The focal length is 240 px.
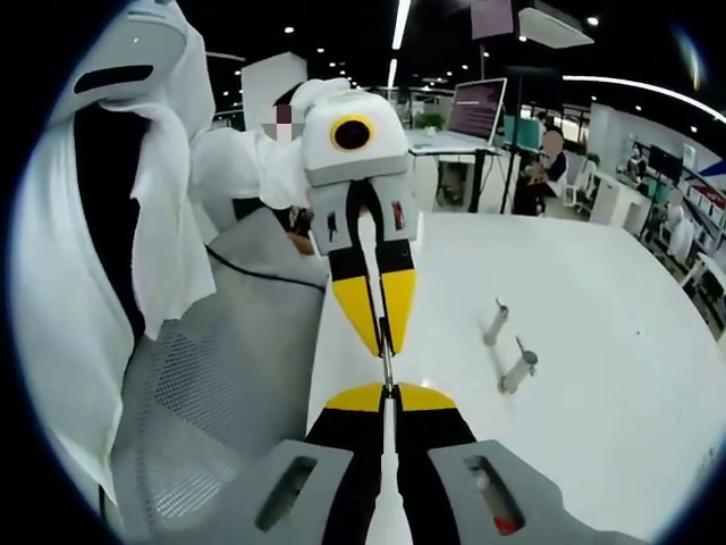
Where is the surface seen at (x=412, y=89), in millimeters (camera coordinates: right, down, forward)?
(761, -4158, 4064)

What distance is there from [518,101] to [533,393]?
1.999 metres

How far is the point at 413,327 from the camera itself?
0.328m

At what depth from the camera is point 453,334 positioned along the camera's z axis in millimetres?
314

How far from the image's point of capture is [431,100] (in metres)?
4.156

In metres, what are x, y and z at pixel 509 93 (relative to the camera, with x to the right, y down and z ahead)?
(1.070, -1.492, 1.292)

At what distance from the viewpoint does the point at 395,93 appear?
4175mm

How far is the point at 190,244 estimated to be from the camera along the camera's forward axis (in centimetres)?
17.0

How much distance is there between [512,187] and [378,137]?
7.463ft

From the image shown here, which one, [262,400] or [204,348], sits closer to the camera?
[204,348]

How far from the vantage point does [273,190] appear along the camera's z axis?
0.236 meters

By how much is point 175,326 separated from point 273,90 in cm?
477.7

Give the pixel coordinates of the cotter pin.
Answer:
(386, 363)

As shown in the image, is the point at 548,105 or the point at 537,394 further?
the point at 548,105

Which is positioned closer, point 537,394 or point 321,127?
point 321,127

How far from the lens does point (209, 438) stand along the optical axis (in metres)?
0.149

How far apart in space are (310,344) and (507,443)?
0.962 feet

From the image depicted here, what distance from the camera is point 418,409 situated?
0.283 feet
